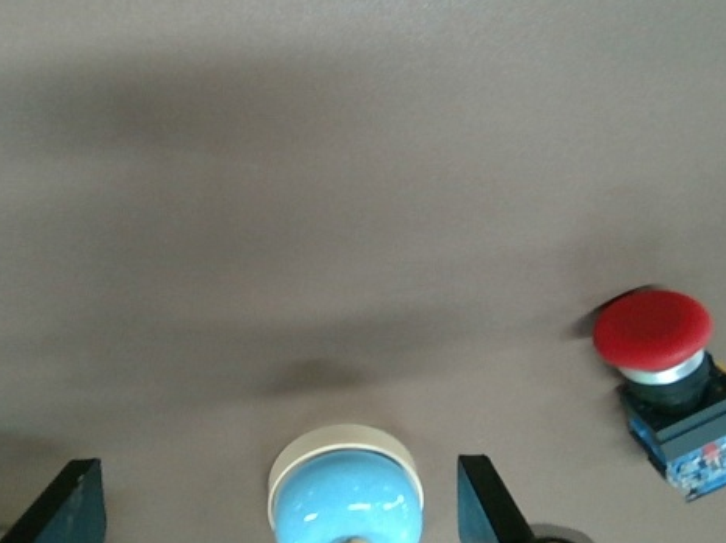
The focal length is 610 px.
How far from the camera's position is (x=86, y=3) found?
0.177m

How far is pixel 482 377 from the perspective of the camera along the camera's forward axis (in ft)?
0.805

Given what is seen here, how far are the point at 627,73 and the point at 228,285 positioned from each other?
15.6cm

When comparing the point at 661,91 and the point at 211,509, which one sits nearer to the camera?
the point at 661,91

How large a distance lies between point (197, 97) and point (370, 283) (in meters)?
0.090

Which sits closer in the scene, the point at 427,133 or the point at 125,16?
the point at 125,16

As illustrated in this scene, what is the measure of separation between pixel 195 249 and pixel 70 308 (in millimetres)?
52

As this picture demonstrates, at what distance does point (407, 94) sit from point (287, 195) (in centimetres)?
5.3

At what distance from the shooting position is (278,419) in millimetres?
243

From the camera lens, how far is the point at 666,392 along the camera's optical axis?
0.740ft

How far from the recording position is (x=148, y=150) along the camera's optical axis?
0.644 feet

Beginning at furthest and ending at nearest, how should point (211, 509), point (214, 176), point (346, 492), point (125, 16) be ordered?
point (211, 509), point (346, 492), point (214, 176), point (125, 16)

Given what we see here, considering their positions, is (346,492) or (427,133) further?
(346,492)

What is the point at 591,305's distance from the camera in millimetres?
238

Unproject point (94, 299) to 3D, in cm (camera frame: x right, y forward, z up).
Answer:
(-9.8, 21.4, -1.0)

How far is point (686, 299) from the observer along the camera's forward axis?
22.2cm

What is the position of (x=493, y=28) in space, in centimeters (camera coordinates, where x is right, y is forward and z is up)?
(4.2, 19.4, 7.8)

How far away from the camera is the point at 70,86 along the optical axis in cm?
18.6

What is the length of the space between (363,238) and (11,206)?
0.403 ft

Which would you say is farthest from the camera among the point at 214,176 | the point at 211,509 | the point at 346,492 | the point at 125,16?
the point at 211,509

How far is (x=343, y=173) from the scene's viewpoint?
0.680ft

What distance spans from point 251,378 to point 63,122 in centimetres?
11.6

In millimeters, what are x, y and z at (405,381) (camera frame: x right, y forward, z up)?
(17, 242, -44)
